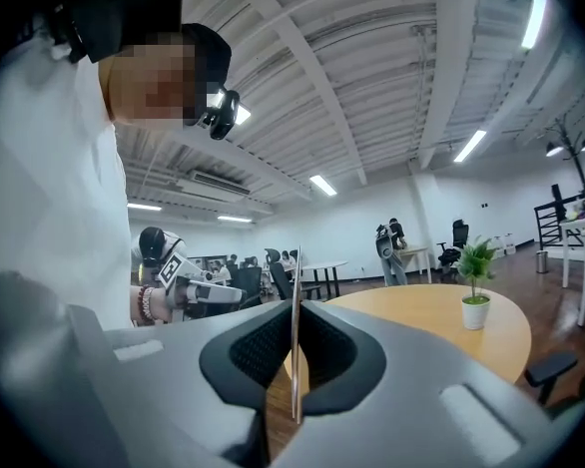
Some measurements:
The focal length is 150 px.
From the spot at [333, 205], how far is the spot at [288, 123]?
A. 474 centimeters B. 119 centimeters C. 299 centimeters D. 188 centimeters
C
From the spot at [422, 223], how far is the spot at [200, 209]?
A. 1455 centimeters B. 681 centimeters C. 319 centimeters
B
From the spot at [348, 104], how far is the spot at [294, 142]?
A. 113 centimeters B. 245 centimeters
A
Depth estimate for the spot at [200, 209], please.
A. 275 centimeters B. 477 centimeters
B
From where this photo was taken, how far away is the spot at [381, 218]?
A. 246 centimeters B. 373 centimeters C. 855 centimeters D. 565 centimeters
B
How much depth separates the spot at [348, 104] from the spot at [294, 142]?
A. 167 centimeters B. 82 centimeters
B
